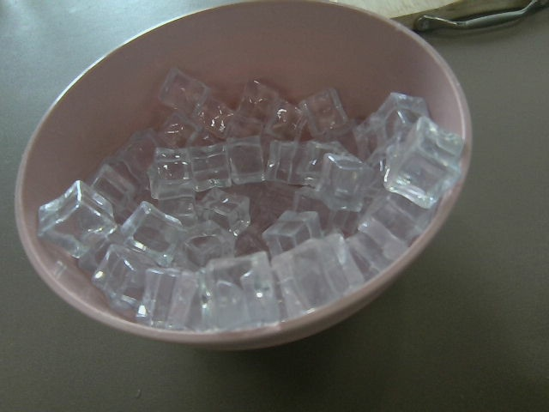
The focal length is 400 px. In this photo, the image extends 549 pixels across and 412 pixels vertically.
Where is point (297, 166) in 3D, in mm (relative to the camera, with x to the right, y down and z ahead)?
(14, -27, 255)

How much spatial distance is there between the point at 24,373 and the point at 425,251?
24.4cm

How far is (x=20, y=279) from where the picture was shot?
10.42 inches

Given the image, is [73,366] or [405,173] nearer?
[405,173]

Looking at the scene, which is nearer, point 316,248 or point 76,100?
point 316,248

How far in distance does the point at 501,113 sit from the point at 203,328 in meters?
0.264

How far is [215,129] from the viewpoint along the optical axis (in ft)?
0.864

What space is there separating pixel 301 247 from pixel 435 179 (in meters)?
0.056

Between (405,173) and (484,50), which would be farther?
(484,50)

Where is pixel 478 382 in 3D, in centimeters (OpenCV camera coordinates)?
(10.0, 8.5, 19.5)

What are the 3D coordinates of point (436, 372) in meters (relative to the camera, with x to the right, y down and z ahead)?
(0.081, 0.083, 0.200)

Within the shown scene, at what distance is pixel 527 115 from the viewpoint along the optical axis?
282mm

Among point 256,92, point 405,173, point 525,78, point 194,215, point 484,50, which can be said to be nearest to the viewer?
point 405,173

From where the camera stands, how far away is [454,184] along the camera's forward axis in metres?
0.140

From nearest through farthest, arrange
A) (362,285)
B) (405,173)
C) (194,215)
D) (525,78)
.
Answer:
(362,285) → (405,173) → (194,215) → (525,78)

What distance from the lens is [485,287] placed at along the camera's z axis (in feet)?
0.722

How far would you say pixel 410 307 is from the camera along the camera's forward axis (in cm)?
22.0

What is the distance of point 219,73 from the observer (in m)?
0.259

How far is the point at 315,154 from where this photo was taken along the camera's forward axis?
25.1 centimetres

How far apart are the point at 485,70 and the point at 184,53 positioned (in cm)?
23.2

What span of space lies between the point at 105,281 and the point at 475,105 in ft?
0.907

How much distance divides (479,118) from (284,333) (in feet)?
0.767

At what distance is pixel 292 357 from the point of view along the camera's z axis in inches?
8.40
